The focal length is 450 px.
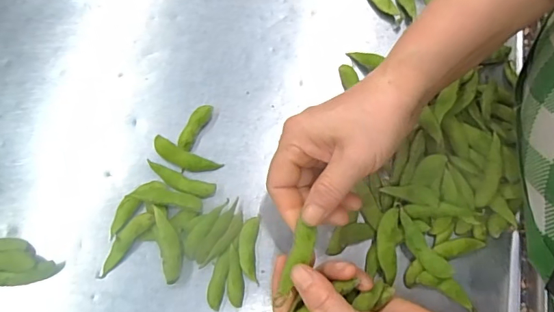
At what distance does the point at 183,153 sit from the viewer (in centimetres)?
37.8

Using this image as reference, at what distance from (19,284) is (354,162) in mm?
280

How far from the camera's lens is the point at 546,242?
0.31 meters

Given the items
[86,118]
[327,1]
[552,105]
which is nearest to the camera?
[552,105]

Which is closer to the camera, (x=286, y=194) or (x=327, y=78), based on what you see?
(x=286, y=194)

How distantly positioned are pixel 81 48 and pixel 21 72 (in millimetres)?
57

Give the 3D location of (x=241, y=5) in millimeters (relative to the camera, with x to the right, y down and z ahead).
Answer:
(-35, -146, 432)

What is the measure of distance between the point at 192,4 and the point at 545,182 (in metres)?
0.34

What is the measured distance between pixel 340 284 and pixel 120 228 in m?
0.18

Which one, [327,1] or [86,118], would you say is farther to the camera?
[327,1]

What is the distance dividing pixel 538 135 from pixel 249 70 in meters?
0.24

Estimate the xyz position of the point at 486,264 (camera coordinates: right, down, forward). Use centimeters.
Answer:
(17.3, 8.9, 36.7)

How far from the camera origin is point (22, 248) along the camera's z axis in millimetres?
354

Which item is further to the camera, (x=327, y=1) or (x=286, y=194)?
(x=327, y=1)

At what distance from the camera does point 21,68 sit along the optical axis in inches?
16.04

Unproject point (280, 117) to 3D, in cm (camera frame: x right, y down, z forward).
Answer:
(0.3, -3.5, 40.1)

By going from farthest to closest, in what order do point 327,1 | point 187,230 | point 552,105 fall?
point 327,1 > point 187,230 > point 552,105

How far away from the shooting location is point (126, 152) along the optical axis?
385mm

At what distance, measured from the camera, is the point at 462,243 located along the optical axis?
1.179ft

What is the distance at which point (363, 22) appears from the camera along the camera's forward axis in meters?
0.43

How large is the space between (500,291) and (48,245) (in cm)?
37.3

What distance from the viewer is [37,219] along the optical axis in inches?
14.57

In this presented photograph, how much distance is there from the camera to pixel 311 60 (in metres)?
0.42
